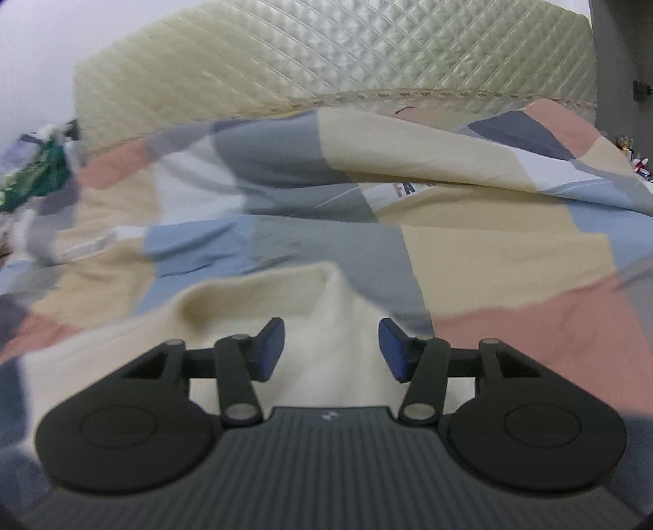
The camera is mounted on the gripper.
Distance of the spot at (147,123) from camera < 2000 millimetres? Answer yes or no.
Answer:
yes
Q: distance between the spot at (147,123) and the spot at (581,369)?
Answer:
1071 millimetres
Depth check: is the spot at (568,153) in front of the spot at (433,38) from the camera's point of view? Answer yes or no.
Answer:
yes
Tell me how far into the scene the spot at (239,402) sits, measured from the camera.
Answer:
60 millimetres
